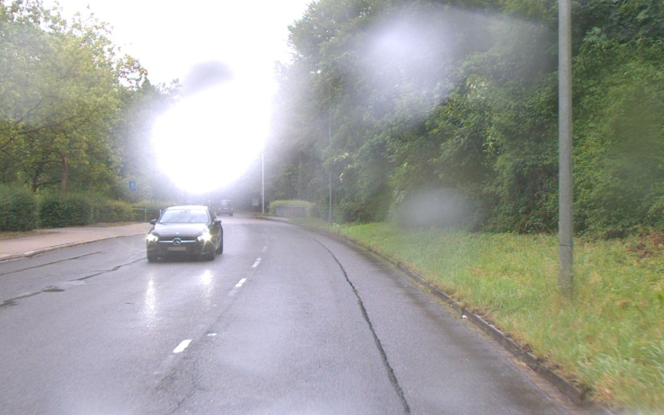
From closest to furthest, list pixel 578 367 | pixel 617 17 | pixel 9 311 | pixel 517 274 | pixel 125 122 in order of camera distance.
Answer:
pixel 578 367 < pixel 9 311 < pixel 517 274 < pixel 617 17 < pixel 125 122

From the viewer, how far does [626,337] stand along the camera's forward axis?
707cm

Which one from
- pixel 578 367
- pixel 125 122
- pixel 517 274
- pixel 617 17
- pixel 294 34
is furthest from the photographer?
pixel 294 34

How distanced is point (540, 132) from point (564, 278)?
12.0 metres

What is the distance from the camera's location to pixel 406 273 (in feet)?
54.8

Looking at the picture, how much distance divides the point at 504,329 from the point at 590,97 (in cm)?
1177

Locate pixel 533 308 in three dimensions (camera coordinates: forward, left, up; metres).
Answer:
(9.07, -2.32, -1.12)

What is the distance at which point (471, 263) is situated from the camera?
47.9ft

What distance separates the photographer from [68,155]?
48.3 metres

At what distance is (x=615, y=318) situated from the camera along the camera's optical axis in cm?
848

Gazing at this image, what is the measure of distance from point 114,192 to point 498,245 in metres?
46.1

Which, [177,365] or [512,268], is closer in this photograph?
[177,365]

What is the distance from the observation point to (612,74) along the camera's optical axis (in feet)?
63.4

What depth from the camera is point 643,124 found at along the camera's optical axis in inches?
723

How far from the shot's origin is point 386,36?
4380cm

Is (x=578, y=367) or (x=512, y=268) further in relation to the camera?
(x=512, y=268)

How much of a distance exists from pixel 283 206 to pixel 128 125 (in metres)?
28.1

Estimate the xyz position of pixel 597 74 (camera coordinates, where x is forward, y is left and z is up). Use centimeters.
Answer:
(1958, -662, 315)

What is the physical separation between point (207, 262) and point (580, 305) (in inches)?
553

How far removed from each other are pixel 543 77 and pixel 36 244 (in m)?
18.9

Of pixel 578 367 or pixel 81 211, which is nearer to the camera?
pixel 578 367

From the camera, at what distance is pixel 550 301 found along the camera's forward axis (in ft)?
31.7

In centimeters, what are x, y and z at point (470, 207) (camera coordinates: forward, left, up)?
(2819, -495, 2)
